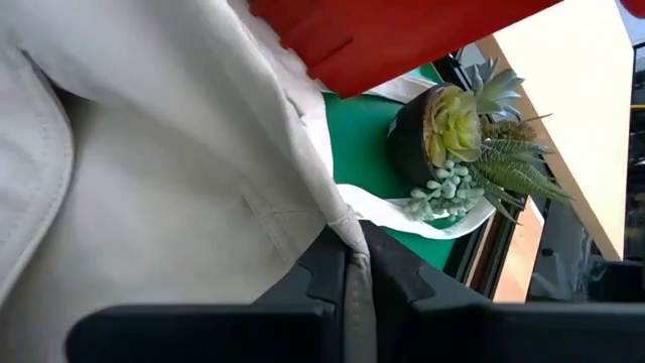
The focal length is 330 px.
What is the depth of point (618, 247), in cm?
66.2
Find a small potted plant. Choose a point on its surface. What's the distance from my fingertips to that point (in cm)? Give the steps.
Where the fingertips would meet: at (355, 237), depth ≈ 10.9 cm
Small potted plant: at (465, 157), depth ≈ 27.2 cm
Forward = object depth − fingertip depth = 27.2 − 10.9 = 16.3 cm
Right of the fingertips ≈ 10.8 cm
Down from the fingertips ≈ -3.9 cm
Distance = √(forward² + right² + down²) = √(16.3² + 10.8² + (-3.9)²) = 19.9 cm
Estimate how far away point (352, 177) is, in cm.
29.1
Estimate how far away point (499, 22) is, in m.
0.169
